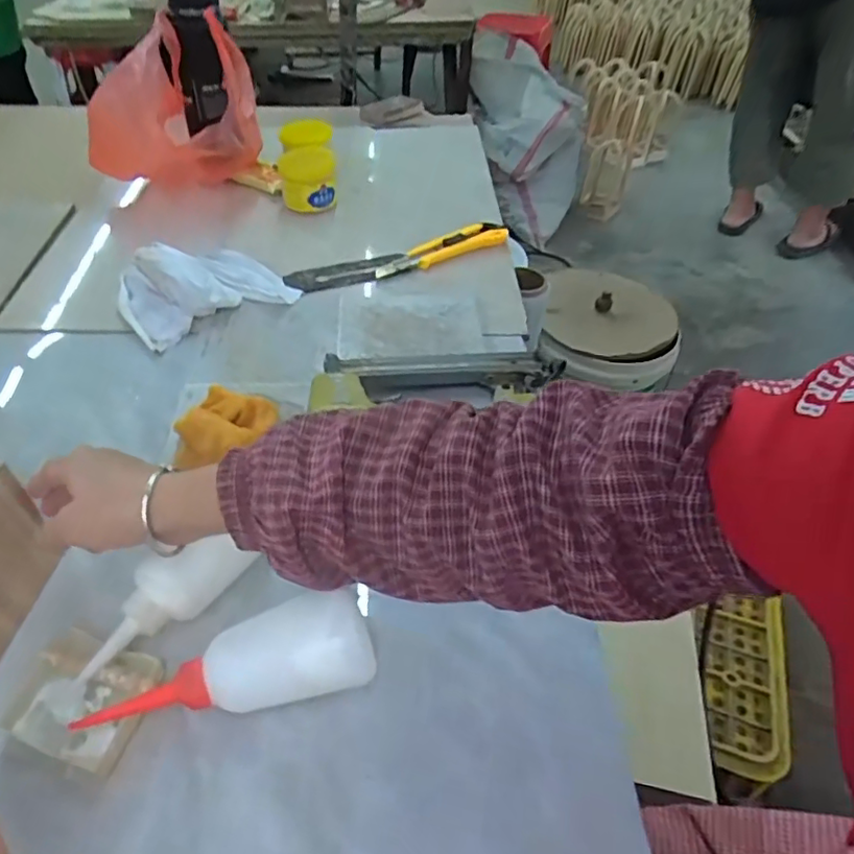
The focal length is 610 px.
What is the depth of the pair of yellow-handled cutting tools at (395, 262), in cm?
75.1
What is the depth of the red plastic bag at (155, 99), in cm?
85.1
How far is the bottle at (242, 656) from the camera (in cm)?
37.6
